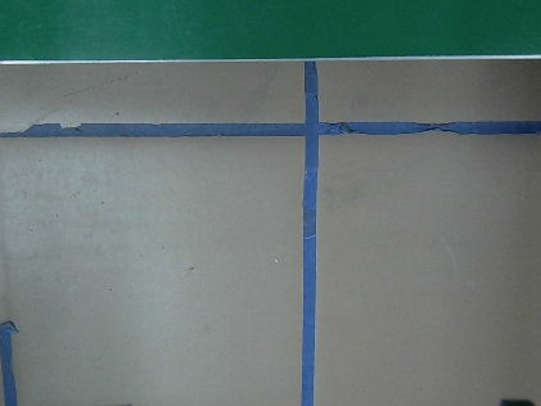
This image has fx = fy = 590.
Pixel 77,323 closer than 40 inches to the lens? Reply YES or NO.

YES

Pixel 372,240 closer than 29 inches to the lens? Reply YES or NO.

YES

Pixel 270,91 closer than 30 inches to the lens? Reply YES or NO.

YES

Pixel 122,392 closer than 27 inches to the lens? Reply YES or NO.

YES

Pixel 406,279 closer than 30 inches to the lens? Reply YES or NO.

YES

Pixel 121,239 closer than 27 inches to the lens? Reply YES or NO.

YES

